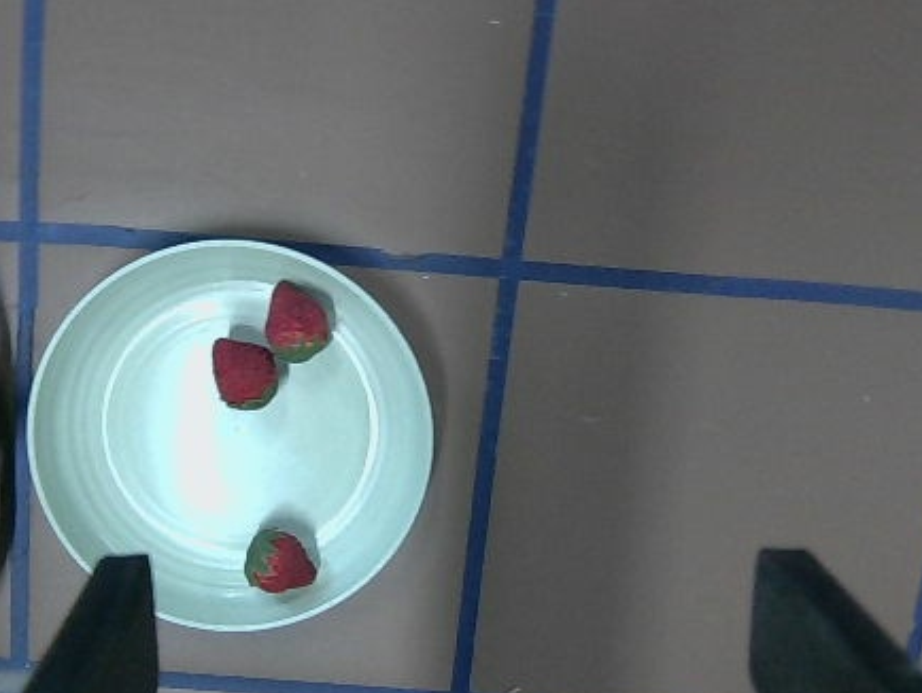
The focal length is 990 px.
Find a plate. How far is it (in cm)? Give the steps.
Position in the image: (166, 472)
Endpoints: (61, 324), (402, 541)
Size in the image = √((402 - 61)² + (541 - 324)²) = 404 px
True size ≈ 19.5 cm
Depth = focal length · true size / size in the image = 990 · 19.5 / 404 = 47.8 cm
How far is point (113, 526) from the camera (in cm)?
50.1
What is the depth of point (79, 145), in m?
0.480
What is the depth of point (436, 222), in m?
0.485
